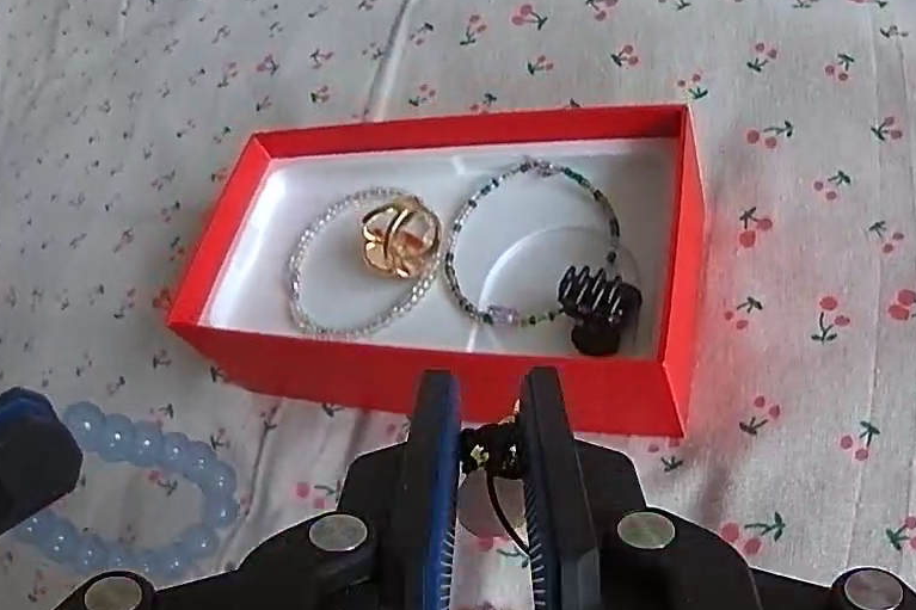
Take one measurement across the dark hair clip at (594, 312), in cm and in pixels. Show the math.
Physical size ~ 2.2 cm
Opposite edges: (559, 301), (632, 324)
Apparent size = sqrt((632 - 559)**2 + (324 - 301)**2) = 77 px
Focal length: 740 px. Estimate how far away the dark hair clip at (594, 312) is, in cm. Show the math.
Distance = focal length * physical size / apparent size = 740 * 2.2 / 77 = 21.1 cm
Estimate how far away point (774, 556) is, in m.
0.186
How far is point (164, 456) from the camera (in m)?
0.279
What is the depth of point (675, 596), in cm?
6.9
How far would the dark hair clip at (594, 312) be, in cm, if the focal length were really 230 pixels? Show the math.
Distance = focal length * physical size / apparent size = 230 * 2.2 / 77 = 6.6 cm
